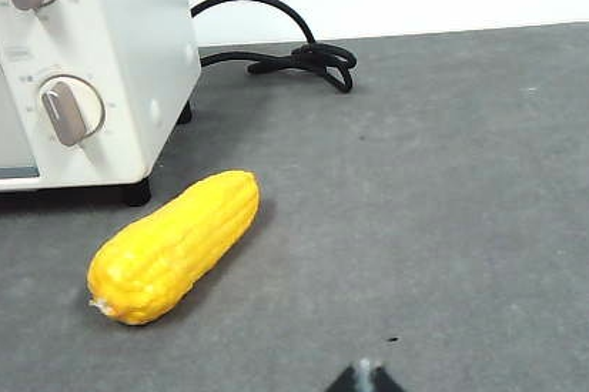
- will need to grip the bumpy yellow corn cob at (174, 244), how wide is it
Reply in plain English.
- 4.2 cm wide.
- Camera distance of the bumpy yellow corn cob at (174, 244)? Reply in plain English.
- 32.8 cm, roughly.
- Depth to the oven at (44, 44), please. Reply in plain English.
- I'd say 35.0 cm.
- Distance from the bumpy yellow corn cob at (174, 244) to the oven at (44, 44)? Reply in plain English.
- Approximately 13.5 cm.
